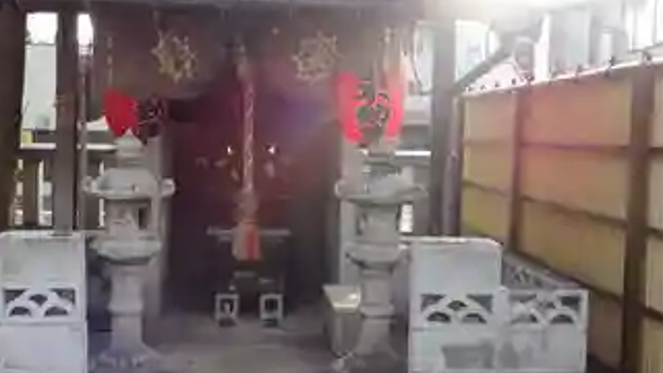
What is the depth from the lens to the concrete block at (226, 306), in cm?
885.2
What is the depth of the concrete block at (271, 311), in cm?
878.1
